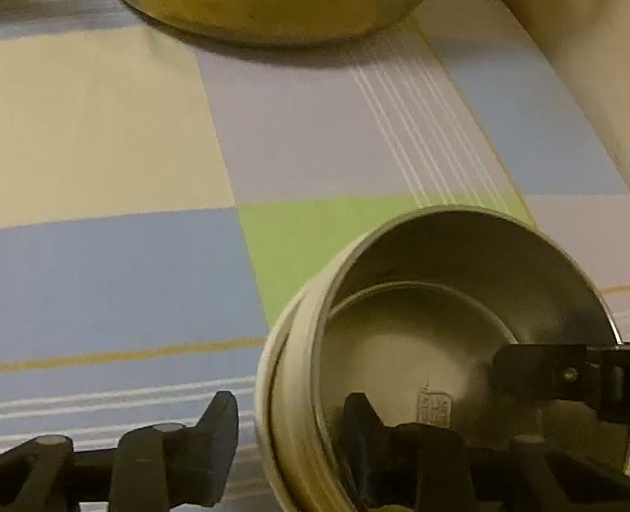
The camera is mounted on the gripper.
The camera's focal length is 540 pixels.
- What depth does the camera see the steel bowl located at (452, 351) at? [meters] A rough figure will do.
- 0.20 meters
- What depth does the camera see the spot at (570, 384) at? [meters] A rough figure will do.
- 0.15 meters
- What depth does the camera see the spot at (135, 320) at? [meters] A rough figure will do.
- 0.22 meters
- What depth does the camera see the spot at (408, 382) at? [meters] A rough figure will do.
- 0.19 meters
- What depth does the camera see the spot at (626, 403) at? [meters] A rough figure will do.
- 0.12 meters
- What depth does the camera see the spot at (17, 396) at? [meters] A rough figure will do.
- 0.19 meters
